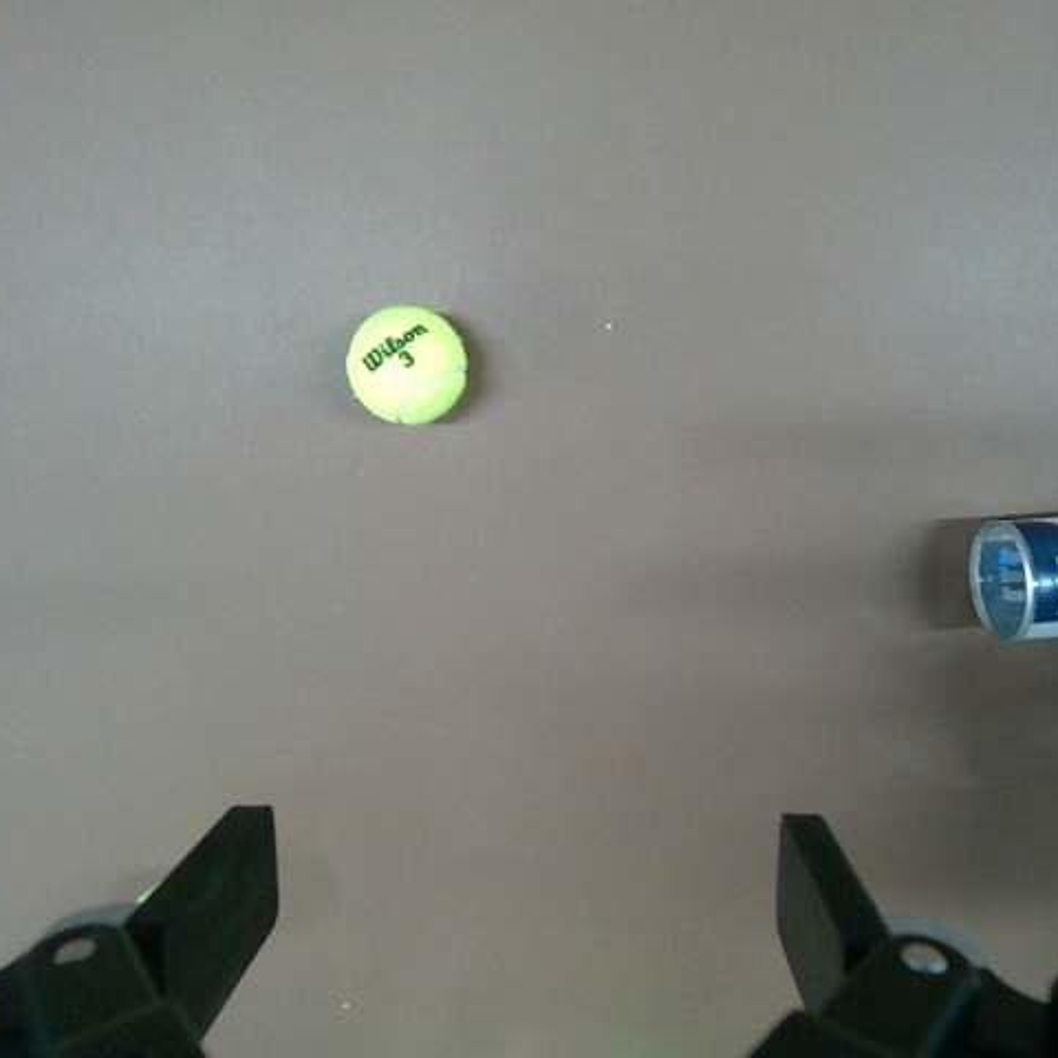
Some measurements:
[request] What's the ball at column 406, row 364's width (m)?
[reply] 0.068 metres
